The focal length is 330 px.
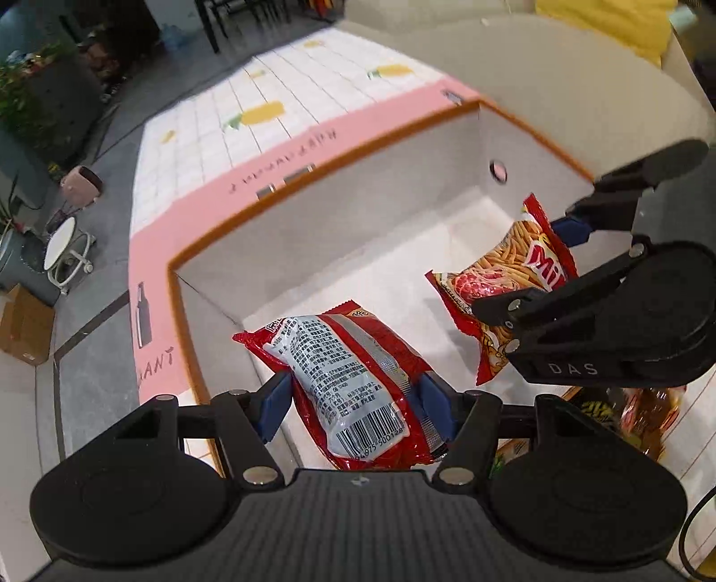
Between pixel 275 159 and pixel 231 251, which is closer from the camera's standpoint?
pixel 231 251

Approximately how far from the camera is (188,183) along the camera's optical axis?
17.96 inches

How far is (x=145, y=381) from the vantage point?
0.311m

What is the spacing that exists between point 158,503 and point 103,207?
6.146 ft

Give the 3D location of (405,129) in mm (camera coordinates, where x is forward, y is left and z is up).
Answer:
(234, -35, 132)

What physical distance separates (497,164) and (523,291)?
19.0cm

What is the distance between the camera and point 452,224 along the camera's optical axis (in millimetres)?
318

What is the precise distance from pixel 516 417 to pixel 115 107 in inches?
156.55

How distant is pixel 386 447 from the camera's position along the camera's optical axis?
0.126 meters

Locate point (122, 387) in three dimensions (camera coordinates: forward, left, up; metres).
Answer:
(0.795, 0.712, -0.261)

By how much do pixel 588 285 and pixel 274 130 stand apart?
498 millimetres

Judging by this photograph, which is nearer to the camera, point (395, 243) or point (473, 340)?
point (473, 340)

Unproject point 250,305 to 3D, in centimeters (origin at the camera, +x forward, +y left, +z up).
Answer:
(30.6, 10.3, -0.5)

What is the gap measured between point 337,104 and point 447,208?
285 millimetres

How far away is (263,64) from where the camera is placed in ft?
2.099

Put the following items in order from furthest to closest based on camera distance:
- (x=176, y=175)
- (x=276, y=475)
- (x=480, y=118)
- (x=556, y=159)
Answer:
(x=176, y=175)
(x=480, y=118)
(x=556, y=159)
(x=276, y=475)

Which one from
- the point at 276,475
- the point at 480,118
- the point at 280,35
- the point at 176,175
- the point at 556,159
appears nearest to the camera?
the point at 276,475

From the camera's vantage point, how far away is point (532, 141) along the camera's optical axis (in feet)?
0.704

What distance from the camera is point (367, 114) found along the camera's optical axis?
0.435 m

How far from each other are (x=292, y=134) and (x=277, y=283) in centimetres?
27.7

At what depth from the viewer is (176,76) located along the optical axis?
2145mm

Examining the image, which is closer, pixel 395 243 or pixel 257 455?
pixel 257 455

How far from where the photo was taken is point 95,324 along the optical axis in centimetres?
93.7
